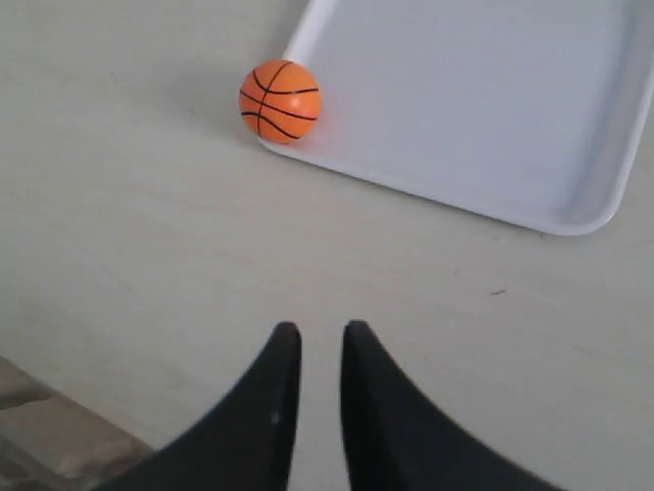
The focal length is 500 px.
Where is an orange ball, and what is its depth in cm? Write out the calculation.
Position in the image: (280, 100)
Opposite edges: (261, 138), (299, 63)
Apparent span = sqrt((299 - 261)^2 + (138 - 63)^2) = 84 px
Actual span: about 5.9 cm
Distance from the camera = focal length * actual span / apparent span = 500 * 5.9 / 84 = 35.1 cm
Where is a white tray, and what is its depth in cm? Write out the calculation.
Position in the image: (572, 220)
Opposite edges: (251, 118), (646, 118)
Apparent span = 646 - 251 = 395 px
Actual span: about 25.5 cm
Distance from the camera = focal length * actual span / apparent span = 500 * 25.5 / 395 = 32.3 cm
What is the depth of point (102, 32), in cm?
49.8
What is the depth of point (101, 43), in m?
0.493
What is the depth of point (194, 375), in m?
0.356
